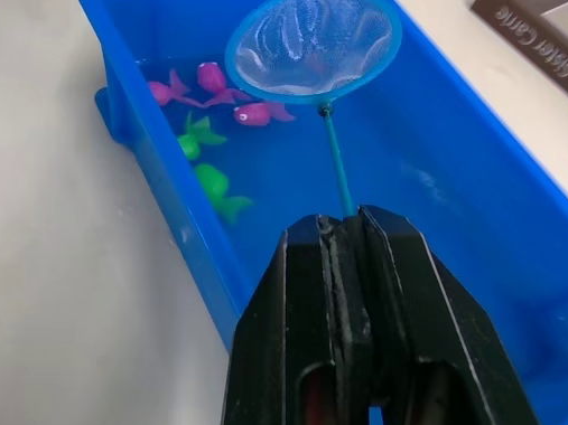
real distance the spot at <206, 139> to the spot at <361, 299>: 0.21m
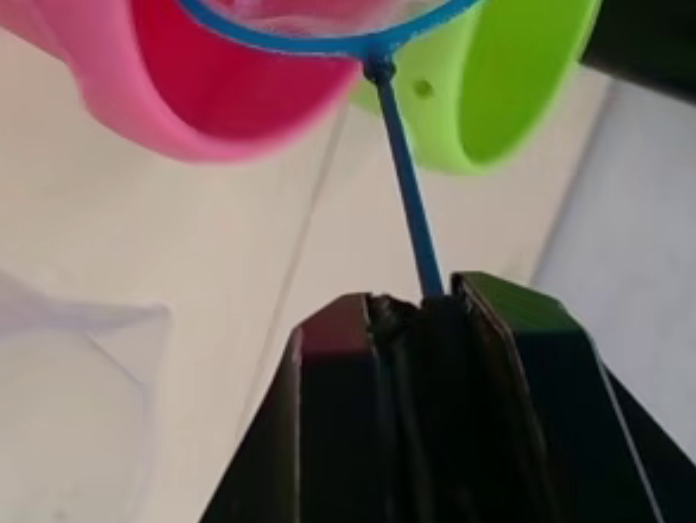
real distance the spot at <528, 236> to the spot at <507, 424>: 0.64m
